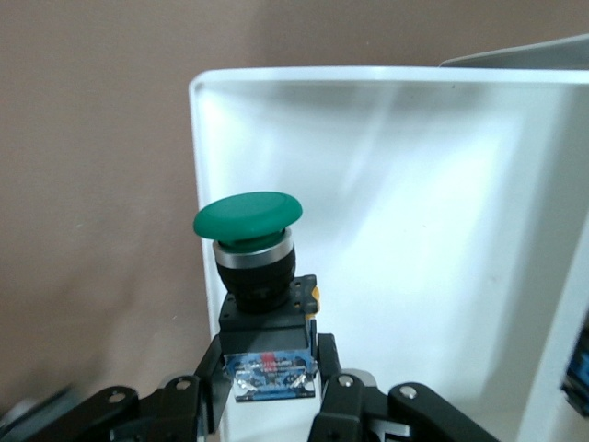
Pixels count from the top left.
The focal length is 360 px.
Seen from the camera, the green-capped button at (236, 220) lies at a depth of 12 centimetres.
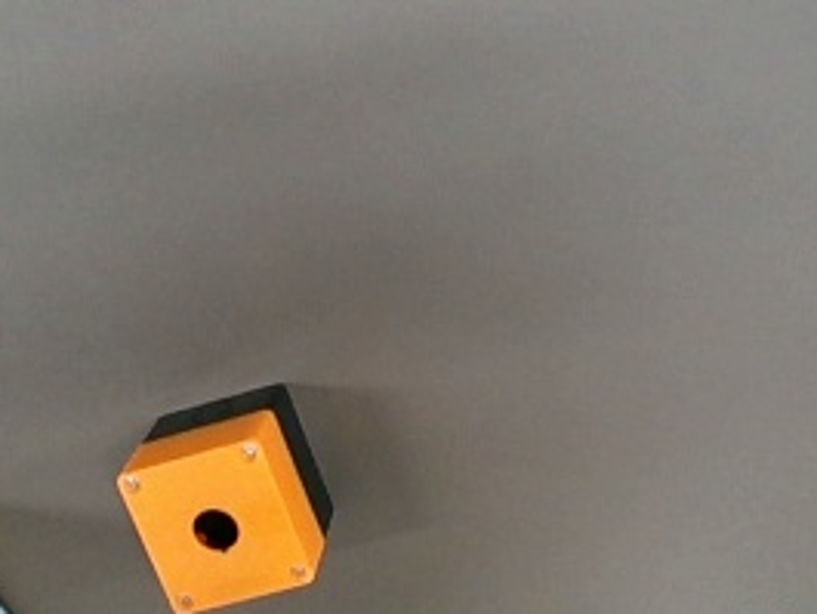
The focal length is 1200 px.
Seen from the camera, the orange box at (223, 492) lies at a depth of 55 centimetres.
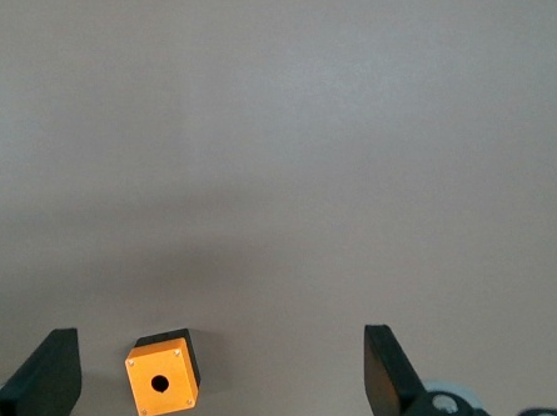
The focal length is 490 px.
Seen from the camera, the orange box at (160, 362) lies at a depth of 59 centimetres.
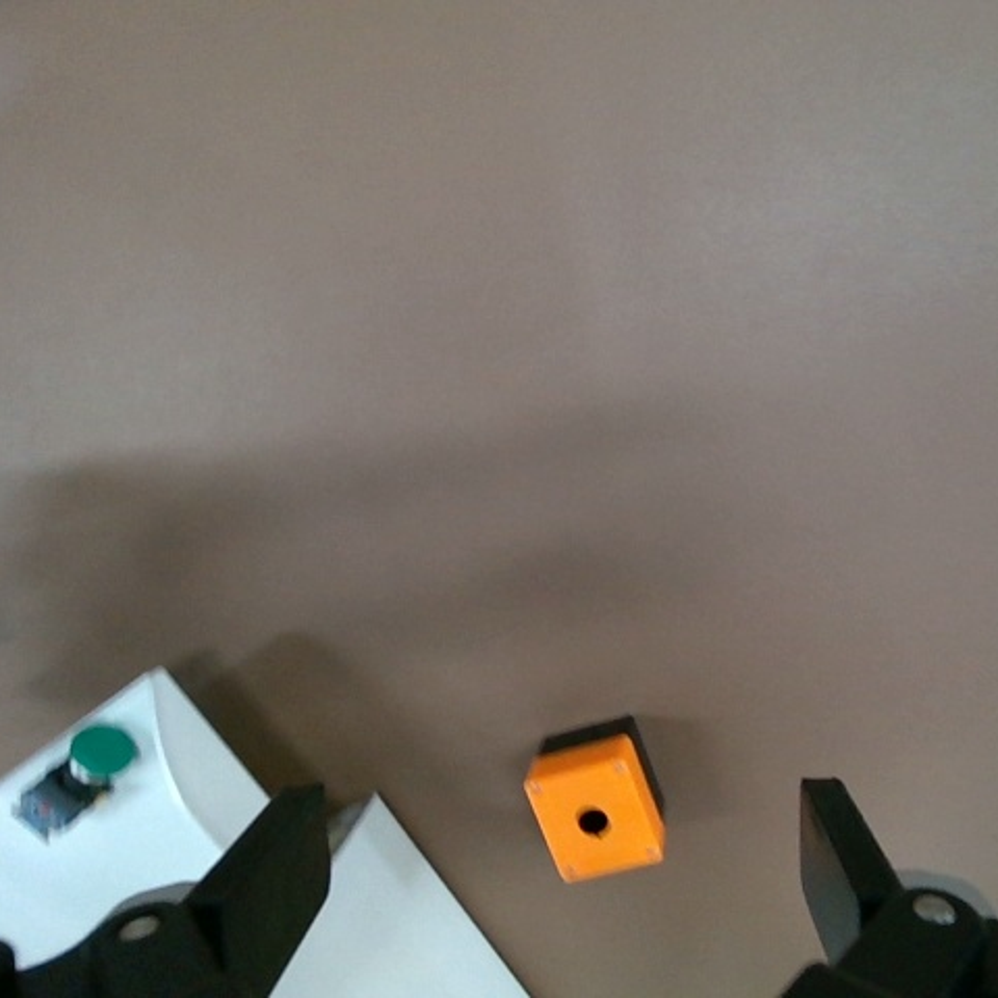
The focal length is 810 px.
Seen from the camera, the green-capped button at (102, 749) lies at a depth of 53 centimetres.
